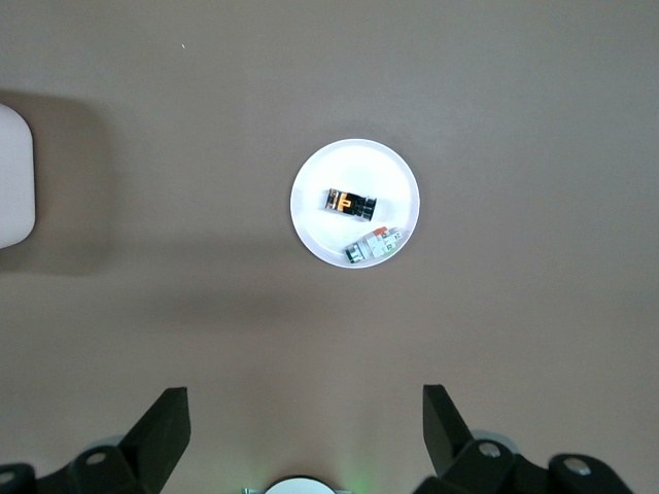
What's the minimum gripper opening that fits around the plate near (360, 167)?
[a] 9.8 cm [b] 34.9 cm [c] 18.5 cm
c
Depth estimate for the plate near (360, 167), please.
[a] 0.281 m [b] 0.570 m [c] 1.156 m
b
